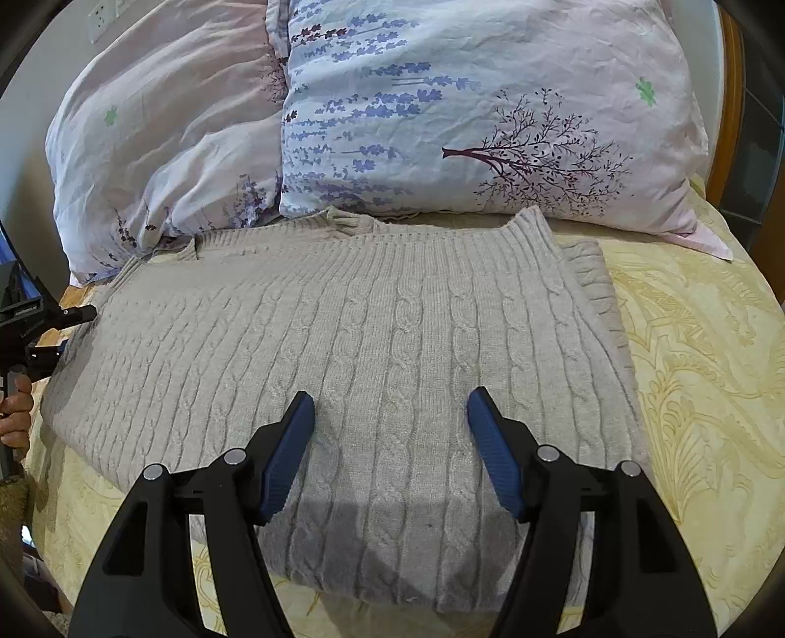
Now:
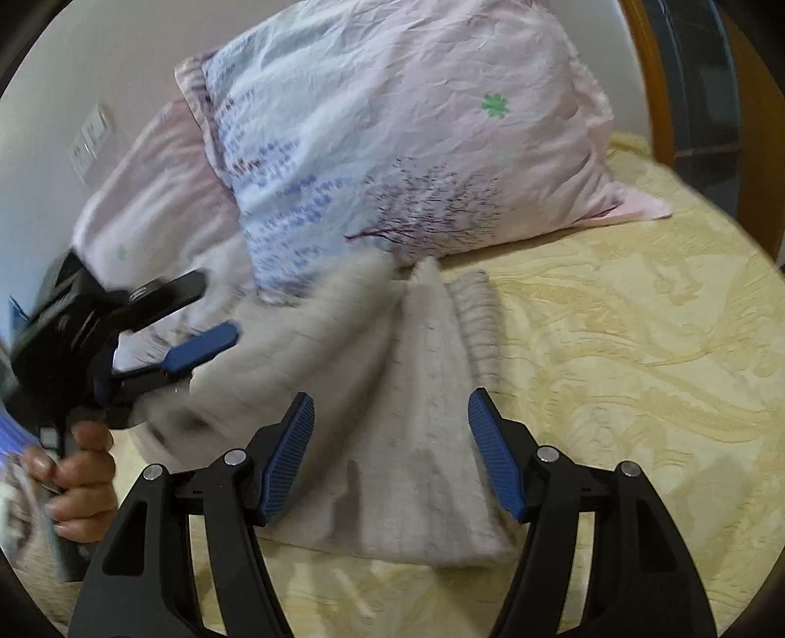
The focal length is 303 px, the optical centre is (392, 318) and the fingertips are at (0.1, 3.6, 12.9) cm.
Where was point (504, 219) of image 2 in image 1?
[620, 201]
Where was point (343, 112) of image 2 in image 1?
[493, 15]
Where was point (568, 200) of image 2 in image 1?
[670, 210]
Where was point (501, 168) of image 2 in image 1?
[638, 151]
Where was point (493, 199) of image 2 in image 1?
[622, 177]
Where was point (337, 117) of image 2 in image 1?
[484, 17]
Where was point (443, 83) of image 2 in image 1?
[607, 44]
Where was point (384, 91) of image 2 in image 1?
[547, 18]
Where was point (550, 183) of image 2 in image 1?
[667, 187]
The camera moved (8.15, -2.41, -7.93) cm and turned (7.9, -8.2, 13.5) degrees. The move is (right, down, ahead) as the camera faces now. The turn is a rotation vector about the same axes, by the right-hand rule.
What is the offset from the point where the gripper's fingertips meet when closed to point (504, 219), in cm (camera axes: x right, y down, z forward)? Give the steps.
In image 1: (620, 201)
Lens distortion: too large to triangulate
Estimated depth ≈ 24.2 cm
Right of the camera ≈ 9.8 cm
Down from the camera ≈ -8.7 cm
Offset = (right, down, depth) − fingertips = (9.8, -8.7, 24.2) − (0.1, 3.6, 12.9) = (9.7, -12.3, 11.3) cm
Between the fingers? no
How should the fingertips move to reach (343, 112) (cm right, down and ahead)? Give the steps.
In image 1: (493, 15)
Lens distortion: too large to triangulate
Estimated depth ≈ 21.7 cm
Right of the camera ≈ -4.2 cm
Down from the camera ≈ -17.9 cm
Offset = (right, down, depth) − fingertips = (-4.2, -17.9, 21.7) − (0.1, 3.6, 12.9) = (-4.3, -21.5, 8.8) cm
Between the fingers? no
